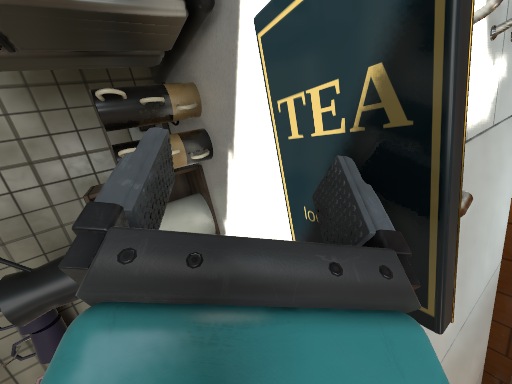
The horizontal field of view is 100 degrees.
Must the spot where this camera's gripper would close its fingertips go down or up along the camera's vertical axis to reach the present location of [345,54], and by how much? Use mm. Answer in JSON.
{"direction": "up", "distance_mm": 66}

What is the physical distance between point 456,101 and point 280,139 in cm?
12.3

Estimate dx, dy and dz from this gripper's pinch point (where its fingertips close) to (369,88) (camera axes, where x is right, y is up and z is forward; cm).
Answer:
(6.7, 4.4, -0.9)

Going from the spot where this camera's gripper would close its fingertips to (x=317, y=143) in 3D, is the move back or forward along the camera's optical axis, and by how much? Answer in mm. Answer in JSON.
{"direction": "forward", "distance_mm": 34}

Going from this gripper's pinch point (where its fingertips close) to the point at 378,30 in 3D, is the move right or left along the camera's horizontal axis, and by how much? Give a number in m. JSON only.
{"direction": "right", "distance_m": 0.065}

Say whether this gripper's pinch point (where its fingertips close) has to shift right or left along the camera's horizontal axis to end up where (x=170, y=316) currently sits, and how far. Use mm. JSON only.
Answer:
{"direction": "left", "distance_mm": 18}

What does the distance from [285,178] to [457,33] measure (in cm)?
14.4

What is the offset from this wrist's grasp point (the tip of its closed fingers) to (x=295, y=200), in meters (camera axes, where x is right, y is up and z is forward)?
(0.041, -0.023, 0.079)

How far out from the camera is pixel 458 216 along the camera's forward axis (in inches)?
4.69

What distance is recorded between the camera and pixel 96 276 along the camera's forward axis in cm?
5.3

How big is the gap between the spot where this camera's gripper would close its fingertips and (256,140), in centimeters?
14.4

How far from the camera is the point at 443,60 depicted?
9.3cm

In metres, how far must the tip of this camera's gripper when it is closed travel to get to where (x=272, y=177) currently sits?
0.133

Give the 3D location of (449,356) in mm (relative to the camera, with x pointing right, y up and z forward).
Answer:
(450, -382, 498)

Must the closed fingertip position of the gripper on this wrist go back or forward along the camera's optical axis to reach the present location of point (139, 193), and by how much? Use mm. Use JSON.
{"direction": "back", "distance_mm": 50}

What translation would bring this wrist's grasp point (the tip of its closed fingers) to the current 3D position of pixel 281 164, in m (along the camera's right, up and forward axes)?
(0.027, 0.012, 0.079)

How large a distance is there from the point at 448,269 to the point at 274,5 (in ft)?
0.681

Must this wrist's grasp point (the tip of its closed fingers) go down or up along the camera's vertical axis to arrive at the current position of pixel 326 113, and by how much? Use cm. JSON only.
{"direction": "up", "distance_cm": 4.0}

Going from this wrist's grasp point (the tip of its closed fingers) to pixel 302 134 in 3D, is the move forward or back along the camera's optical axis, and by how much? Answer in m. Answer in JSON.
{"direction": "forward", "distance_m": 0.044}

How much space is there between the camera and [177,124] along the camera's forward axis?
521mm
